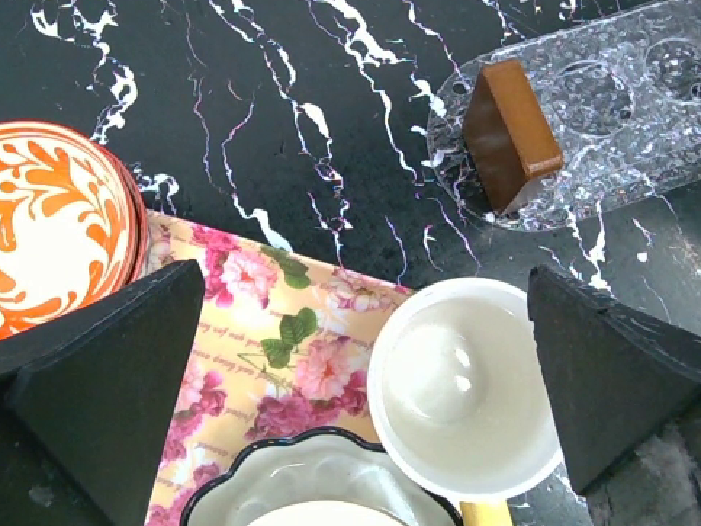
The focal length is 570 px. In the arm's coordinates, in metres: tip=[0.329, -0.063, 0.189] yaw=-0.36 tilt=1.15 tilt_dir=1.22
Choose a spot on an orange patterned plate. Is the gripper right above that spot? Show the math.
Orange patterned plate: pixel (21, 228)
Where the gripper would land: (373, 327)
Offset right in the picture ≈ -0.190 m
Offset up in the picture ≈ 0.048 m
Picture right, in the arm's axes = (cos(yaw), sin(yaw)) = (cos(-0.36), sin(-0.36)) = (0.936, -0.352)
Picture up, in the arm's axes = (-sin(yaw), cos(yaw)) = (0.352, 0.936)
Move = offset right × picture right + offset up × picture up = -0.190 × (0.936, -0.352) + 0.048 × (0.352, 0.936) = (-0.161, 0.112) m
Target = tip + move = (0.329, -0.063) + (-0.161, 0.112) = (0.168, 0.049) m
Distance to move = √((-0.161)² + 0.112²) = 0.196 m
Lined up (within 0.02 m)? 0.196 ≥ 0.02, so no
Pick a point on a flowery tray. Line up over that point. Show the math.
Flowery tray: pixel (290, 323)
Where the gripper would land: (373, 327)
Offset right in the picture ≈ -0.047 m
Offset up in the picture ≈ 0.003 m
Picture right, in the arm's axes = (cos(yaw), sin(yaw)) = (cos(-0.36), sin(-0.36)) = (0.936, -0.352)
Picture up, in the arm's axes = (-sin(yaw), cos(yaw)) = (0.352, 0.936)
Move = offset right × picture right + offset up × picture up = -0.047 × (0.936, -0.352) + 0.003 × (0.352, 0.936) = (-0.043, 0.019) m
Target = tip + move = (0.329, -0.063) + (-0.043, 0.019) = (0.286, -0.044) m
Distance to move = √((-0.043)² + 0.019²) = 0.047 m
Already lined up (within 0.02 m)? 0.047 ≥ 0.02, so no
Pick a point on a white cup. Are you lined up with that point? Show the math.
White cup: pixel (462, 417)
Where the gripper would land: (373, 327)
Offset right in the picture ≈ 0.043 m
Offset up in the picture ≈ -0.045 m
Picture right, in the arm's axes = (cos(yaw), sin(yaw)) = (cos(-0.36), sin(-0.36)) = (0.936, -0.352)
Picture up, in the arm's axes = (-sin(yaw), cos(yaw)) = (0.352, 0.936)
Move = offset right × picture right + offset up × picture up = 0.043 × (0.936, -0.352) + (-0.045) × (0.352, 0.936) = (0.024, -0.057) m
Target = tip + move = (0.329, -0.063) + (0.024, -0.057) = (0.353, -0.120) m
Distance to move = √(0.024² + (-0.057)²) = 0.062 m
Lined up (within 0.02 m)? 0.062 ≥ 0.02, so no
